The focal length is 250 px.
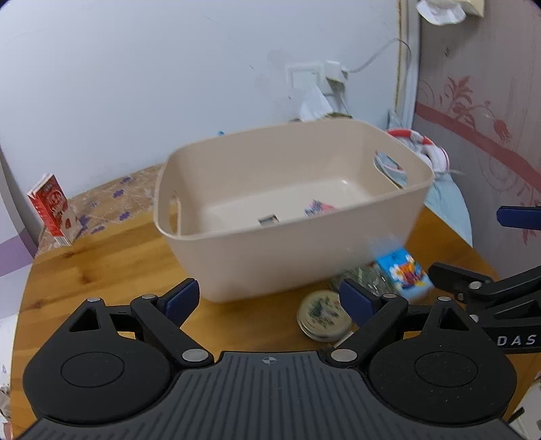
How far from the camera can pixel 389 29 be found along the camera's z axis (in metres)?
0.535

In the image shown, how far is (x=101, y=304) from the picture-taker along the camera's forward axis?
0.082 m

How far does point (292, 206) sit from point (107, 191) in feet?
1.440

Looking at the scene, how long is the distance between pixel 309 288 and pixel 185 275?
0.160 m

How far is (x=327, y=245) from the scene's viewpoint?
0.230 m

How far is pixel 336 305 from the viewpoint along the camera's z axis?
0.799ft

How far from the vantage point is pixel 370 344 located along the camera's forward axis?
6.4 cm

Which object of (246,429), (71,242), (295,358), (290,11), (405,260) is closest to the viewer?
(246,429)

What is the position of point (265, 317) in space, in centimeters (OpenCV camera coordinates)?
(-0.5, 10.4, 26.2)

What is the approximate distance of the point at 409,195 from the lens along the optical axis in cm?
21.8

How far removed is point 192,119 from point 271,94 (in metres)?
0.207

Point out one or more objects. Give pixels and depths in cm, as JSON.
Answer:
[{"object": "red carton", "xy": [52, 210], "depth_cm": 32.6}, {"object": "beige plastic bin", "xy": [294, 244], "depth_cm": 21.5}, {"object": "round printed lid", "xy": [323, 315], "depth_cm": 23.6}, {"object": "wooden table", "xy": [101, 271], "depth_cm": 32.5}]

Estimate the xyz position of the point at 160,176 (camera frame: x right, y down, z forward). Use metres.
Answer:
(-0.125, -0.052, 0.268)

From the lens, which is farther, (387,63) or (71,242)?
(387,63)

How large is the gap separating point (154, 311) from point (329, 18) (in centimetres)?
71.6

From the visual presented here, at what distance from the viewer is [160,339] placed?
66 mm

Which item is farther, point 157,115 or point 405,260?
point 157,115

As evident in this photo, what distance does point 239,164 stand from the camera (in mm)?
376
